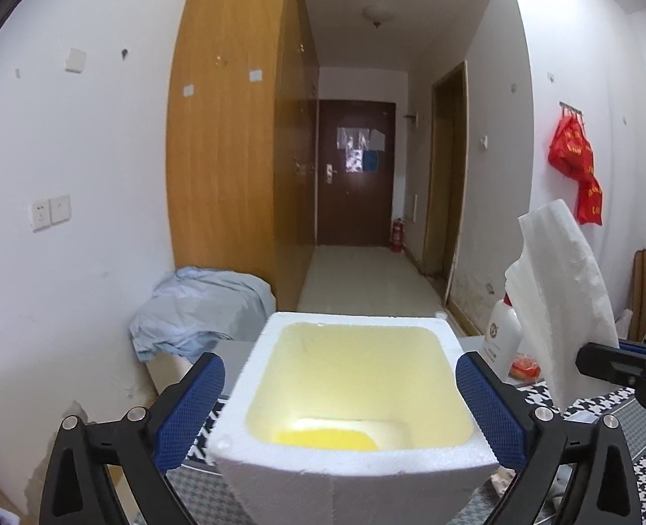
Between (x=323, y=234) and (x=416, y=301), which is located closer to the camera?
(x=416, y=301)

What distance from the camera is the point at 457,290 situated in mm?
2000

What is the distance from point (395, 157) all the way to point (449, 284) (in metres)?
2.134

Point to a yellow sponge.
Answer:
(328,440)

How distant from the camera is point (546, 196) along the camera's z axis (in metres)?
1.073

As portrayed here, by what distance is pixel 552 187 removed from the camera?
105.2 cm

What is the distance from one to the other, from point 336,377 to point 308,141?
8.923ft

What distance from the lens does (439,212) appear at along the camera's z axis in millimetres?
2625

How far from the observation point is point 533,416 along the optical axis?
2.24 inches

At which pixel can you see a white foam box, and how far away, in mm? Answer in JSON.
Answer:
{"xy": [351, 479], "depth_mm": 115}

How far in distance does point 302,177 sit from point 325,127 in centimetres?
155.0

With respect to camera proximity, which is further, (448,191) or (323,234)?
(323,234)

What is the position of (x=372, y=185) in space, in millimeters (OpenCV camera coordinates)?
(661, -1049, 3650)

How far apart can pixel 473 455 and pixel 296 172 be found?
2.006 metres

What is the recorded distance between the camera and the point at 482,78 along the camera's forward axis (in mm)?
1377

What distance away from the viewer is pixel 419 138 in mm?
2877

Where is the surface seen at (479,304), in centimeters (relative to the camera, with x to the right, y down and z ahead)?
(103.1, 27.5, 163.1)

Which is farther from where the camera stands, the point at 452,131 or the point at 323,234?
the point at 323,234

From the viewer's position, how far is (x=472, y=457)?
0.370ft
